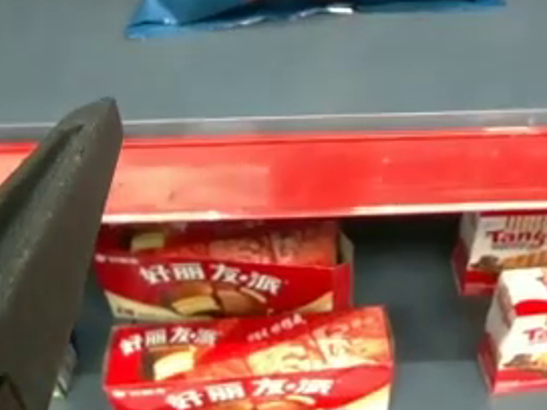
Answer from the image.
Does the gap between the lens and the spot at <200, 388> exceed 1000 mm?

No.

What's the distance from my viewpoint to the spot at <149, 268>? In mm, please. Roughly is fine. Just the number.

630

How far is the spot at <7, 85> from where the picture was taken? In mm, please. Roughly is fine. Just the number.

335

